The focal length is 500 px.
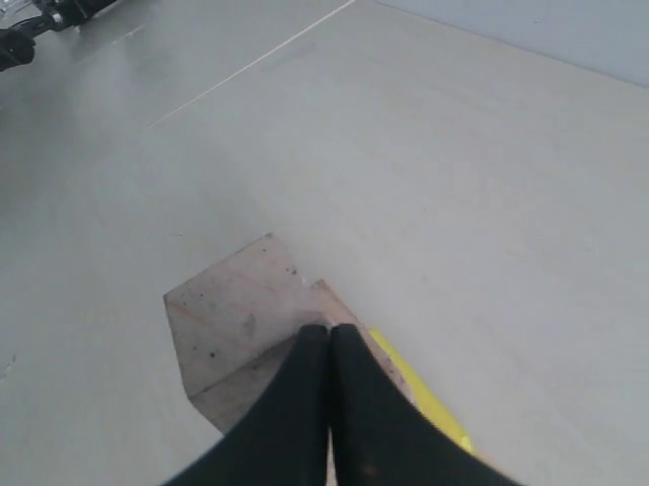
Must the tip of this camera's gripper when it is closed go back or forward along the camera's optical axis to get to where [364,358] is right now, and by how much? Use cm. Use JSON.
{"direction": "back", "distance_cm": 2.2}

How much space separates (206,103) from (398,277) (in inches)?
17.26

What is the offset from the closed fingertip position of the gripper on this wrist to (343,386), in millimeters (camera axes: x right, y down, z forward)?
(2, -5, -31)

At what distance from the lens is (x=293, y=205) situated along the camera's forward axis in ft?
1.650

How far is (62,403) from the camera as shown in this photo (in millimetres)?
433

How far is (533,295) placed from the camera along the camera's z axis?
1.157 feet

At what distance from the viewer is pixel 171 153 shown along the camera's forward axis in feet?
2.132

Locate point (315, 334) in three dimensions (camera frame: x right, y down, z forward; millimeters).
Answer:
(-2, 24, 110)

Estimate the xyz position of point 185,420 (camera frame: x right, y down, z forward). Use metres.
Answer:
(-0.104, 0.148, 0.381)

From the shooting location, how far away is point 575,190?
0.399 meters

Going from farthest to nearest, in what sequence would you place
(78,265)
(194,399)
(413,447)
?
1. (78,265)
2. (194,399)
3. (413,447)

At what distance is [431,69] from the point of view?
1.895 ft

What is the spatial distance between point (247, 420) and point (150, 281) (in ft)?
1.479

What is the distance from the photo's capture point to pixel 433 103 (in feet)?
1.755

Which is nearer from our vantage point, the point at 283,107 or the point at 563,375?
the point at 563,375

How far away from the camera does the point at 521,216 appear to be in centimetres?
40.0

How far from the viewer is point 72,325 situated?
1.625ft

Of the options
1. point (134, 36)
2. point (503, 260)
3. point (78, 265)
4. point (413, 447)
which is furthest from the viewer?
point (134, 36)

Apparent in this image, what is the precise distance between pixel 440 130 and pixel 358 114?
0.346 ft

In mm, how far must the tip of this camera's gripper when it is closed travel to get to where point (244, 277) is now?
39

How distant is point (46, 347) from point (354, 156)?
356 millimetres

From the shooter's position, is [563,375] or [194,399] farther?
[563,375]

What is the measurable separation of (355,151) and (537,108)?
179 mm

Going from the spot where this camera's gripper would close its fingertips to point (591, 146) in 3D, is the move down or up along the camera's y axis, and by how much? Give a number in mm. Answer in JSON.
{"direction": "up", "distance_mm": 100}

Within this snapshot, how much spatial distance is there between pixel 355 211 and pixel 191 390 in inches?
13.87

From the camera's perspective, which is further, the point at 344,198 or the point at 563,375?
the point at 344,198

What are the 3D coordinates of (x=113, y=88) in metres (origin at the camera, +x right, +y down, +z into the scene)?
(-0.359, -0.233, 0.861)
